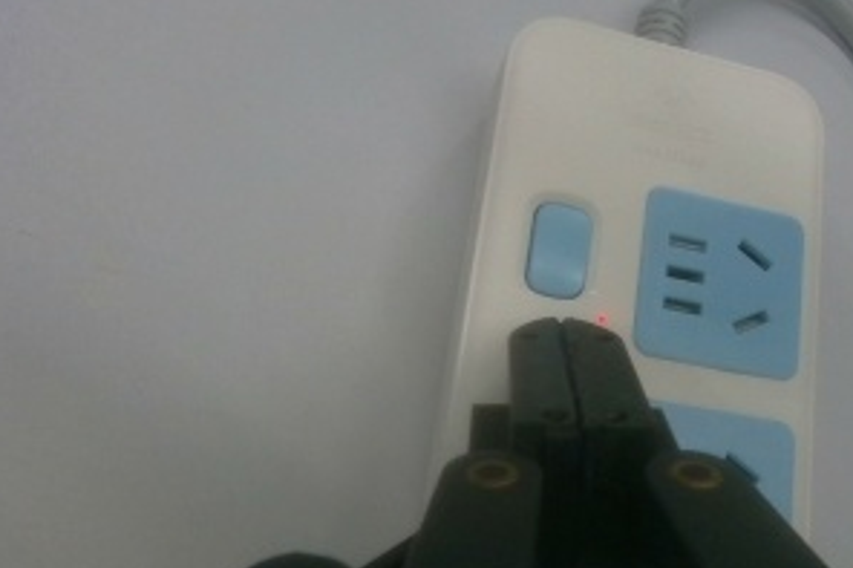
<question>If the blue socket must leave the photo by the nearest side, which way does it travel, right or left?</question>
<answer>Right.</answer>
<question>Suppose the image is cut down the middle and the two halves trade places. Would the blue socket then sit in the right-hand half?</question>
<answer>No.</answer>
